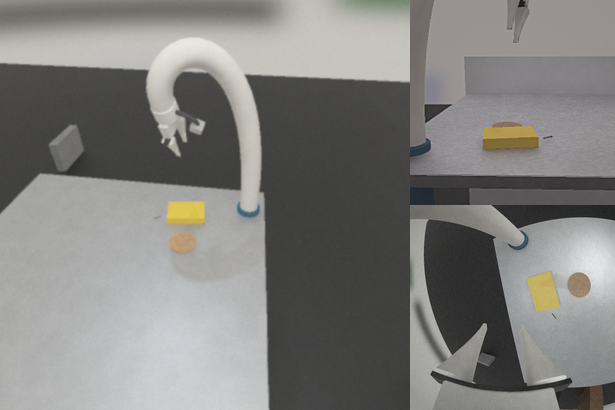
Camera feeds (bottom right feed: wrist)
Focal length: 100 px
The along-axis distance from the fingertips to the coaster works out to 170 millimetres.
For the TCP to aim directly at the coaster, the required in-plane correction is 270 millimetres right and 54 millimetres up.
